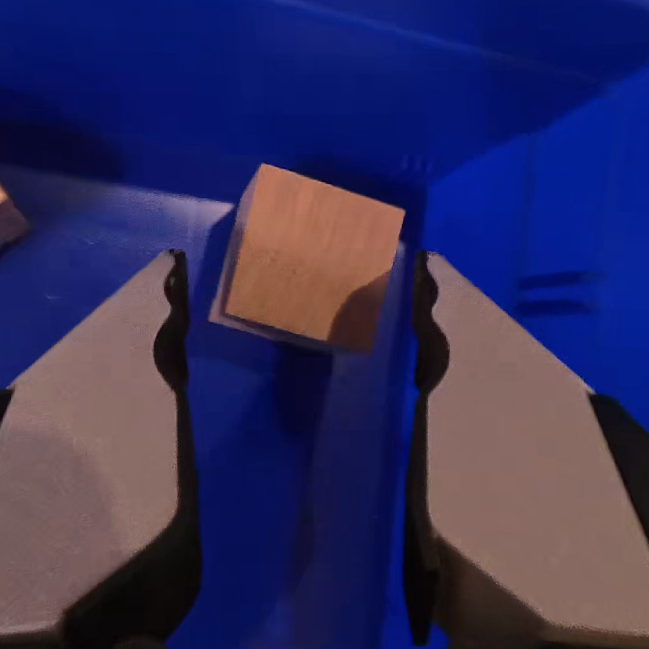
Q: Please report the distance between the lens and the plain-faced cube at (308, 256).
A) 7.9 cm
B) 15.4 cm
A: B
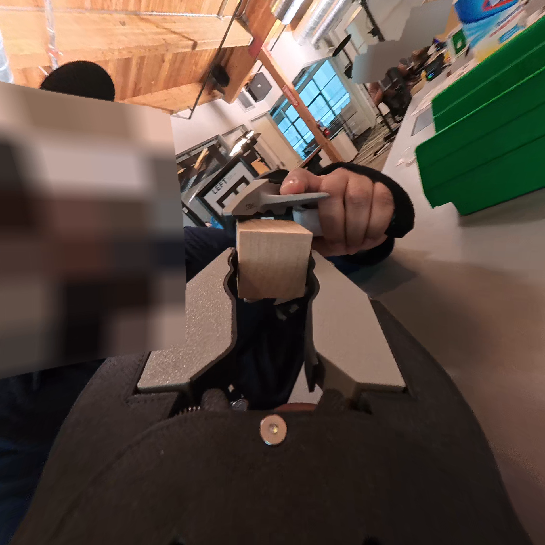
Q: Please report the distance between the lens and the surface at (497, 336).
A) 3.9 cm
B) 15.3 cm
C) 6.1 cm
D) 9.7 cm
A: B
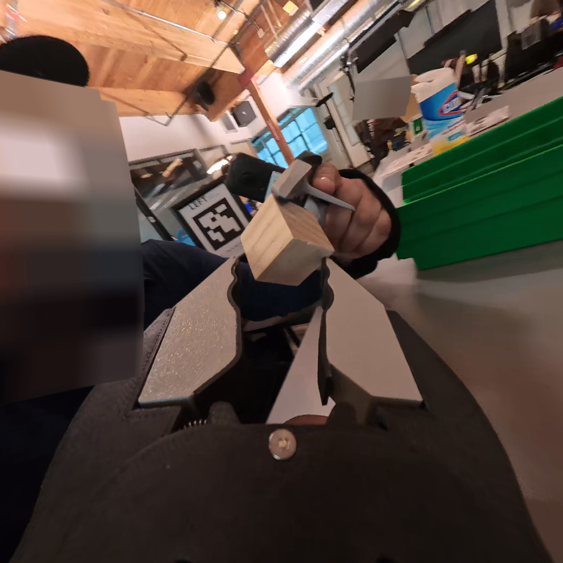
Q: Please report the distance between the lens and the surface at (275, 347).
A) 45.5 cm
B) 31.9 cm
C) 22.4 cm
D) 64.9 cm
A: D
